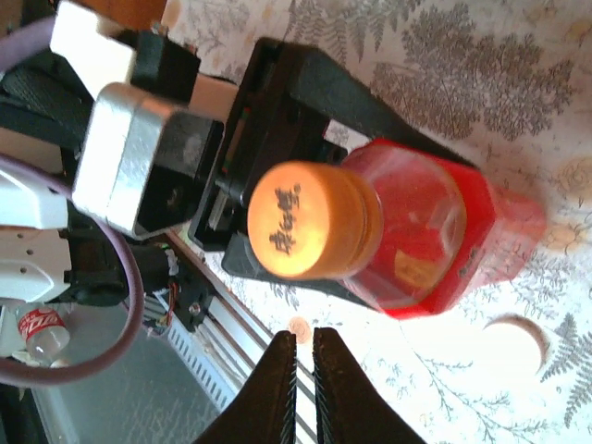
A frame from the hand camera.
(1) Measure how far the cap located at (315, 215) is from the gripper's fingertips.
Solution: 0.038 m
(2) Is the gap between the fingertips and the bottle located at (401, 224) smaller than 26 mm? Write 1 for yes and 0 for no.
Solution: 0
